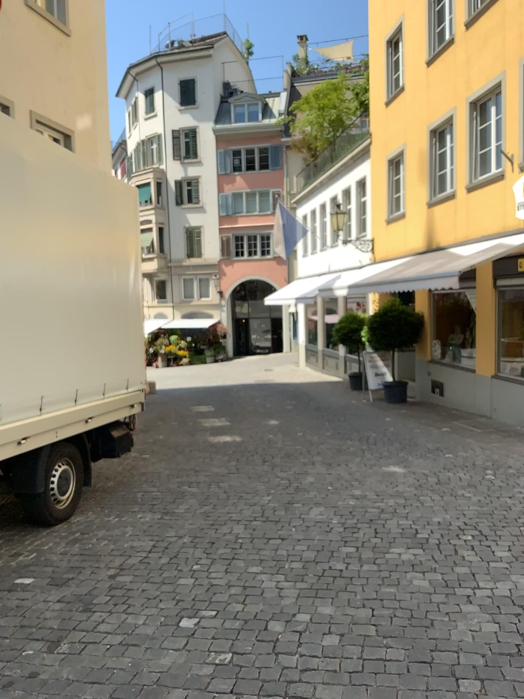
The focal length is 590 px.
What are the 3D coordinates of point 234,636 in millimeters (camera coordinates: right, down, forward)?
(-139, 1413, 2875)

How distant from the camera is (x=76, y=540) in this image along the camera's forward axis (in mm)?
4438

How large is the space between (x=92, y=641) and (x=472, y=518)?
2.98 metres

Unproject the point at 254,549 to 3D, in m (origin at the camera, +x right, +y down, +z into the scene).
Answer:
(-0.06, 1.40, 4.08)

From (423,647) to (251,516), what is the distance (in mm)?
2289

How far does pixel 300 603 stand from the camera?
3.20 m

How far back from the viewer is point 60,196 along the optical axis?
16.0 ft

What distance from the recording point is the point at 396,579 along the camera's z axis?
137 inches

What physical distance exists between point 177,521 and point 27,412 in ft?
4.85

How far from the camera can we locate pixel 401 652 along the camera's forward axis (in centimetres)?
266

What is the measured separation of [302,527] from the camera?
14.8ft

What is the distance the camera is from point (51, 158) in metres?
4.76

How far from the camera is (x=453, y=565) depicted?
366 centimetres

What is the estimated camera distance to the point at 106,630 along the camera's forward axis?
3018mm

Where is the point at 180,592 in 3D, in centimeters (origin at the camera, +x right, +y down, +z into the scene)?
(-48, 143, 342)
